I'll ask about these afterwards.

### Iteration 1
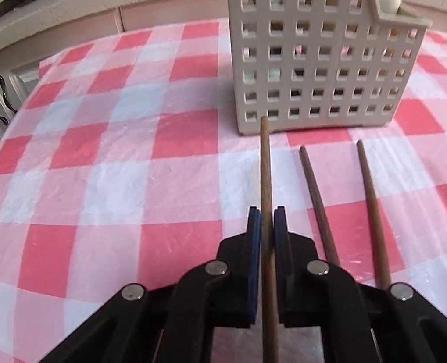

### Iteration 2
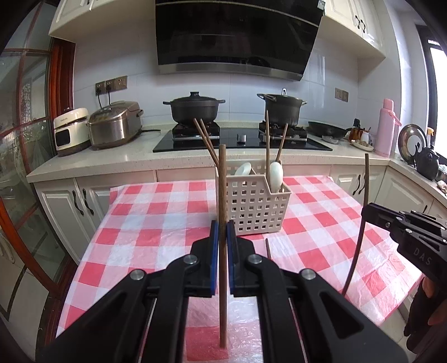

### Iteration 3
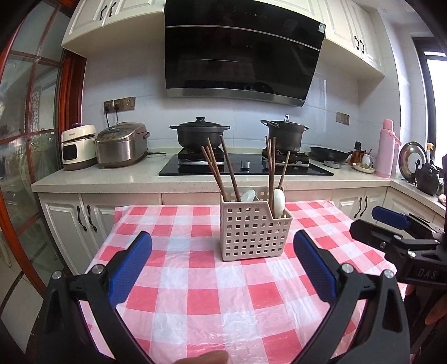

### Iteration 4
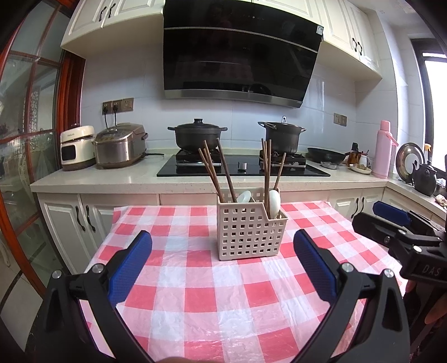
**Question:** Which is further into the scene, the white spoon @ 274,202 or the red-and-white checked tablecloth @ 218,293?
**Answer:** white spoon

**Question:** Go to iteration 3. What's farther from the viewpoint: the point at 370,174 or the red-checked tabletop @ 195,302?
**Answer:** point at 370,174

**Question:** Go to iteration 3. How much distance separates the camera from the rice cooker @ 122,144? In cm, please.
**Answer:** 70.3

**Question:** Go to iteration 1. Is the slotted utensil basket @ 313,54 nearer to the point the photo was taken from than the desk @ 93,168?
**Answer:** yep

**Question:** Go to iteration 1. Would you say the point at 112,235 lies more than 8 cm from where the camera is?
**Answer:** yep

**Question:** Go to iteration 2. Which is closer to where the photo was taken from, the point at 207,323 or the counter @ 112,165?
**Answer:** point at 207,323

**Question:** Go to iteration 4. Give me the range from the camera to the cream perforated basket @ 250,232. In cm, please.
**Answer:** 34.3

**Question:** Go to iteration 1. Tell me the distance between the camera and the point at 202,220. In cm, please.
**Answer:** 18.0

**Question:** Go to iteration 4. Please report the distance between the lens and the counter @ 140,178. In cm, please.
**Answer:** 60.1

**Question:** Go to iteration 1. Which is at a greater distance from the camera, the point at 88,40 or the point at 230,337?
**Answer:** point at 88,40

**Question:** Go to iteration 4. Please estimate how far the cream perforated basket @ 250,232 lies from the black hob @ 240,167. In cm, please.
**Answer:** 40.1

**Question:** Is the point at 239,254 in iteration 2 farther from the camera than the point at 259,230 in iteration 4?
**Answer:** nope

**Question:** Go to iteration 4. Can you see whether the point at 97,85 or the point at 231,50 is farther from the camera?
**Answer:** point at 97,85

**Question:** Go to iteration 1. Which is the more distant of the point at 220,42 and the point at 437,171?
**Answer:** point at 220,42

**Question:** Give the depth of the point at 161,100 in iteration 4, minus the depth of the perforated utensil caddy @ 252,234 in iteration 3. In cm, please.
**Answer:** 65.8

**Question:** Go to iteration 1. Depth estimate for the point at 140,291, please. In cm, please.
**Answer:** 6.9

